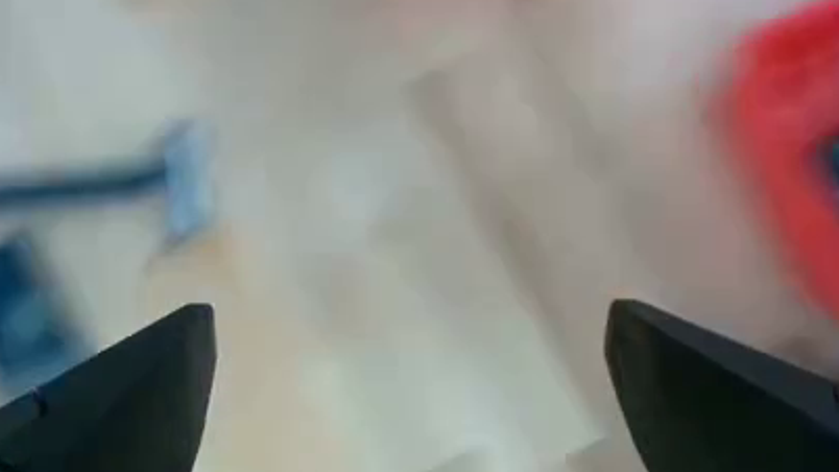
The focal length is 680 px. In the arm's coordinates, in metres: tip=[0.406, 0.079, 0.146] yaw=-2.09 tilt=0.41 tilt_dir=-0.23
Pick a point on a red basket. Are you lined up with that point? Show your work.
Red basket: at (835, 67)
Spot straight below the gripper: (439, 284)
Error right in the image ≈ 0.147 m
Error up in the image ≈ 0.081 m
Image right, in the arm's axes = (cos(yaw), sin(yaw)) = (cos(-2.09), sin(-2.09)) = (-0.496, -0.868)
Image up, in the arm's axes = (-sin(yaw), cos(yaw)) = (0.868, -0.496)
Move = error right × image right + error up × image up = 0.147 × (-0.496, -0.868) + 0.081 × (0.868, -0.496) = (-0.003, -0.168) m
New position = tip + move = (0.406, 0.079) + (-0.003, -0.168) = (0.403, -0.089) m
Distance to move = √((-0.003)² + (-0.168)²) = 0.168 m
Lined up (within 0.02 m)? 0.168 ≥ 0.02, so no
